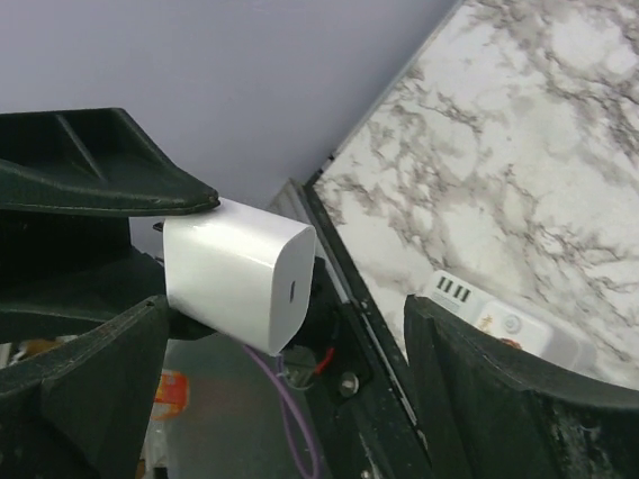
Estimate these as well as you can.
Operator: Compare the surface at column 230, row 229 with the surface at column 227, row 459: which one is closer to the camera?
Robot: the surface at column 230, row 229
Operator: Farther one, the surface at column 392, row 225 or the surface at column 440, row 470?
Robot: the surface at column 392, row 225
Operator: does the surface at column 523, row 477 exceed 5.8 inches in distance from the camera
Robot: no
Operator: i need the depth for the surface at column 208, row 468
Use inches.
Robot: 27.4 inches
Operator: How far does the camera sit from the surface at column 628, row 204 in inches?
Robot: 14.8 inches
